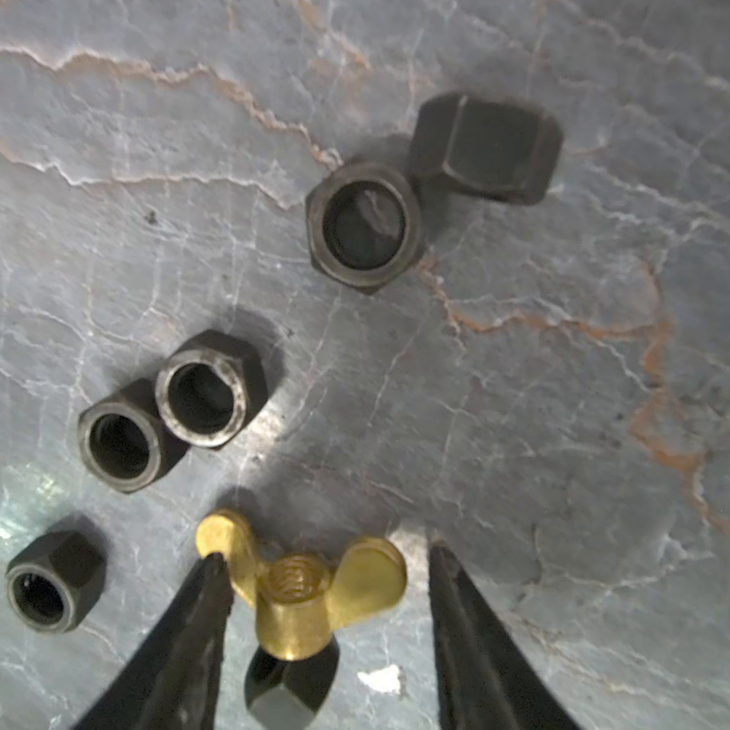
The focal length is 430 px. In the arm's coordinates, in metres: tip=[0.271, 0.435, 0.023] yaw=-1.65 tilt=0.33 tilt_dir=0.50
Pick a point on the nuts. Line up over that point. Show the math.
Nuts: at (200, 388)
Going straight down, the gripper lands at: (339, 586)
Error right in the picture ≈ -0.034 m
Error up in the picture ≈ 0.037 m
Picture right, in the arm's axes = (cos(yaw), sin(yaw)) = (cos(-1.65), sin(-1.65)) = (-0.079, -0.997)
Picture up, in the arm's axes = (-sin(yaw), cos(yaw)) = (0.997, -0.079)
Move = error right * picture right + error up * picture up = -0.034 * (-0.079, -0.997) + 0.037 * (0.997, -0.079) = (0.040, 0.031) m
Goal = tip + move = (0.271, 0.435) + (0.040, 0.031) = (0.311, 0.466) m
Length of the move = sqrt(0.040^2 + 0.031^2) = 0.051 m
Lined up already (within 0.02 m)? 0.051 >= 0.02, so no
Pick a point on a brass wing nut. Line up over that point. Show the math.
Brass wing nut: at (297, 594)
Going straight down, the gripper lands at: (339, 586)
Error right in the picture ≈ -0.009 m
Error up in the picture ≈ -0.001 m
Picture right, in the arm's axes = (cos(yaw), sin(yaw)) = (cos(-1.65), sin(-1.65)) = (-0.079, -0.997)
Picture up, in the arm's axes = (-sin(yaw), cos(yaw)) = (0.997, -0.079)
Move = error right * picture right + error up * picture up = -0.009 * (-0.079, -0.997) + (-0.001) * (0.997, -0.079) = (0.000, 0.009) m
Goal = tip + move = (0.271, 0.435) + (0.000, 0.009) = (0.271, 0.444) m
Length of the move = sqrt(0.000^2 + 0.009^2) = 0.009 m
Lined up already (within 0.02 m)? 0.009 < 0.02, so yes
